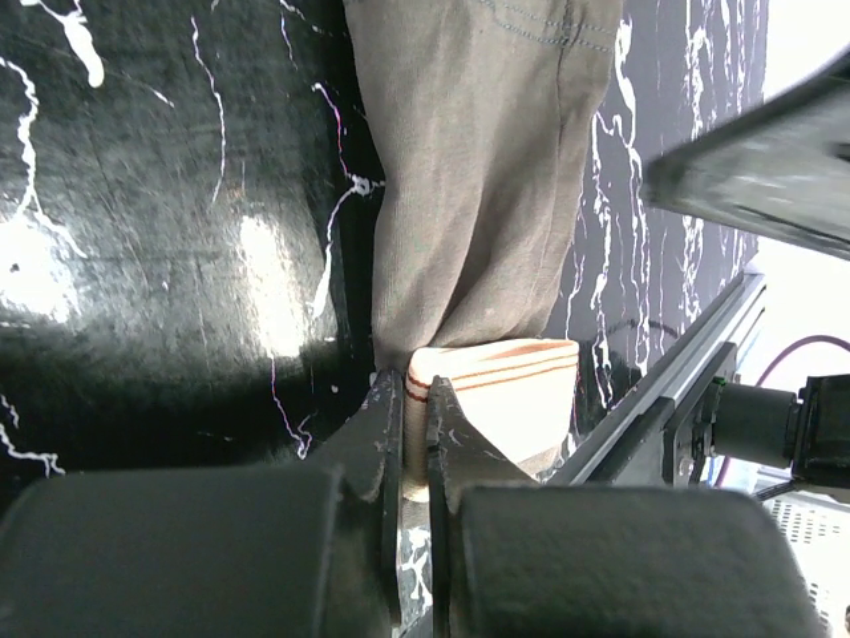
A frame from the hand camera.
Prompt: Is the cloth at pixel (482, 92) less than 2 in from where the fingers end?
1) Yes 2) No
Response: 2

